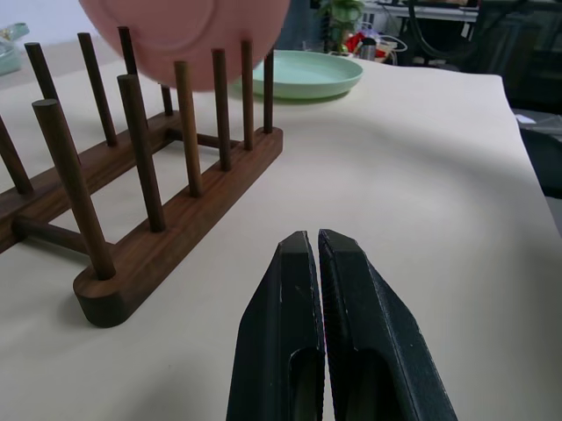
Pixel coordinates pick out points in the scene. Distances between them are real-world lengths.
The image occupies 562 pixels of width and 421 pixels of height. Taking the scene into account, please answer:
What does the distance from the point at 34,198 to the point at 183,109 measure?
112 mm

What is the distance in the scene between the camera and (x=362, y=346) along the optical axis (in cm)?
6.0

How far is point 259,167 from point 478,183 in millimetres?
175

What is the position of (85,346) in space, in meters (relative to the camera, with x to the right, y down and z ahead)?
(-0.083, 0.057, 0.145)

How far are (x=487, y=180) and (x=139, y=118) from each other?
0.265 metres

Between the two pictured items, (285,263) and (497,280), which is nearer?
(285,263)

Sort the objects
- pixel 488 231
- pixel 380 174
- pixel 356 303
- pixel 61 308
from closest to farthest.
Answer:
pixel 356 303 → pixel 61 308 → pixel 488 231 → pixel 380 174

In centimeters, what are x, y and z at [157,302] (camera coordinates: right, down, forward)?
(-5.9, 4.4, 16.7)

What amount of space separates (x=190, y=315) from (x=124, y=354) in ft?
0.103

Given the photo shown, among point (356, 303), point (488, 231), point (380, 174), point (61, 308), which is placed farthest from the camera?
point (380, 174)

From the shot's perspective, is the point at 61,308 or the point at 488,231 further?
the point at 488,231

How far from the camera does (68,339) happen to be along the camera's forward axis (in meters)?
0.148

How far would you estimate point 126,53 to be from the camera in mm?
260

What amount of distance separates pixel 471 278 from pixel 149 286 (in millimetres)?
169

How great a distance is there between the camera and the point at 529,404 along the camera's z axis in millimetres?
131

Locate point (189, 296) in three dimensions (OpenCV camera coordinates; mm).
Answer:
(-45, 42, 170)

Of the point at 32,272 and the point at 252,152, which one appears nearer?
the point at 32,272

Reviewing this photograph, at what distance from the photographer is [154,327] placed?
155 mm

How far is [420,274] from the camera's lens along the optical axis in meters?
0.188

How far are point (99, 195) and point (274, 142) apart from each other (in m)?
0.139

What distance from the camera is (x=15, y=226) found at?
196 mm

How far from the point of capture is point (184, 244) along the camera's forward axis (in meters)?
0.192

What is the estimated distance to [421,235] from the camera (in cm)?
21.6
